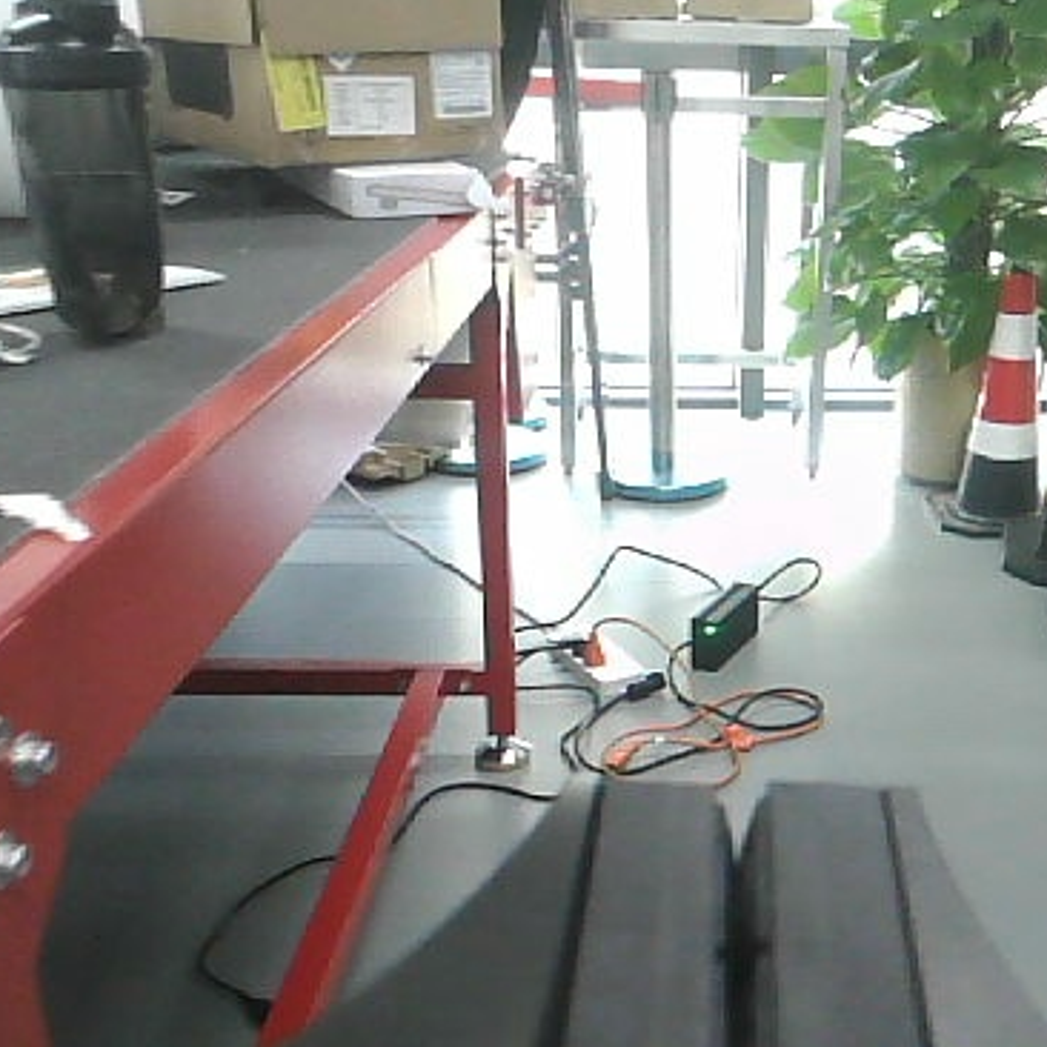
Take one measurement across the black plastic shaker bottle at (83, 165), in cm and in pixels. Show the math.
True size ≈ 7.8 cm
Endpoints: (22, 182), (152, 147)
Size in the image = √((152 - 22)² + (182 - 147)²) = 135 px
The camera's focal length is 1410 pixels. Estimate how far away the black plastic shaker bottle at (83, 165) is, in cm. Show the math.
Distance = focal length · true size / size in the image = 1410 · 7.8 / 135 = 81.5 cm
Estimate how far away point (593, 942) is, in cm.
9.4
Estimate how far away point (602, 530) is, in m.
3.052
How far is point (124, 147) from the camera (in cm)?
87.0
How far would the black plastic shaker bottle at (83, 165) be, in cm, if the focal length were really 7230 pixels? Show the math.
Distance = focal length · true size / size in the image = 7230 · 7.8 / 135 = 417.7 cm
